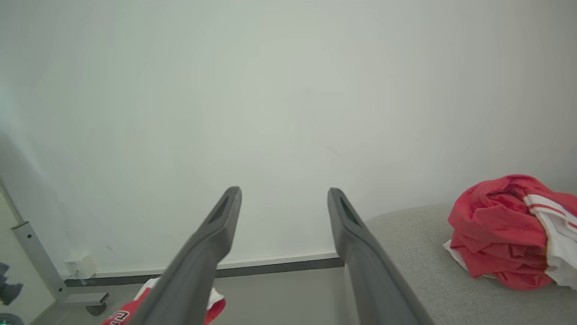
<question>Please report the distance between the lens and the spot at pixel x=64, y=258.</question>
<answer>Roughly 87 centimeters</answer>
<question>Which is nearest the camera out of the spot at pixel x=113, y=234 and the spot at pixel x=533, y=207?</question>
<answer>The spot at pixel x=533, y=207</answer>
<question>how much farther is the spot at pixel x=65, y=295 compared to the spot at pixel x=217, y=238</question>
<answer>Roughly 66 centimeters</answer>
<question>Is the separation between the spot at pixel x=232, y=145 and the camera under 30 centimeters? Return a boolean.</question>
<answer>False</answer>
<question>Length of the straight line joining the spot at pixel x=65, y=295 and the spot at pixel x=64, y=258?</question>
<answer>Roughly 20 centimeters</answer>
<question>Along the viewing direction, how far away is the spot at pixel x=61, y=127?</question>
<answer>Roughly 69 centimeters</answer>
